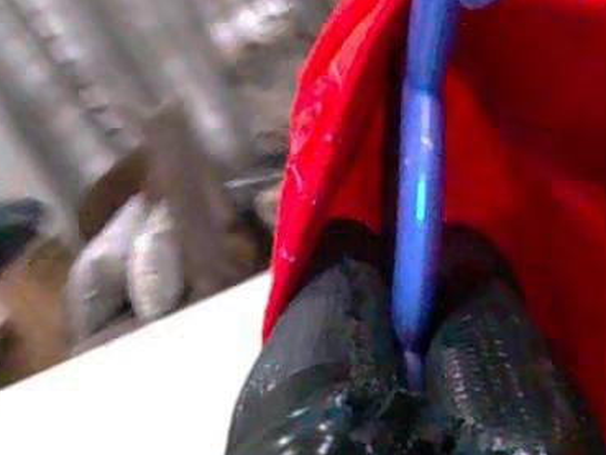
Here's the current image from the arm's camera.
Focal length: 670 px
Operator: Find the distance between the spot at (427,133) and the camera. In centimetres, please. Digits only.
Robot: 7.1
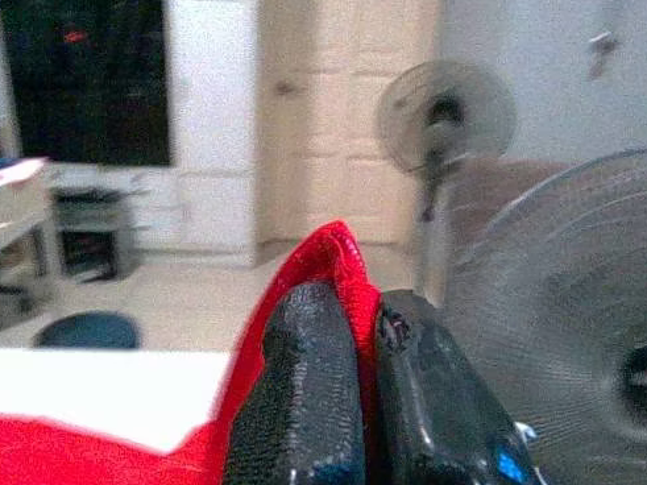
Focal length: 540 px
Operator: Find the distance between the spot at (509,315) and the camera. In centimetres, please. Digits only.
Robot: 59.4
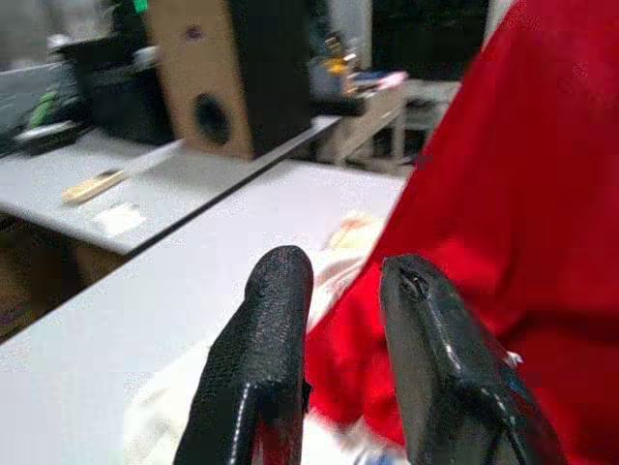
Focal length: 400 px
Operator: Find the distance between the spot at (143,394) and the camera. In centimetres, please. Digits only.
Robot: 34.5
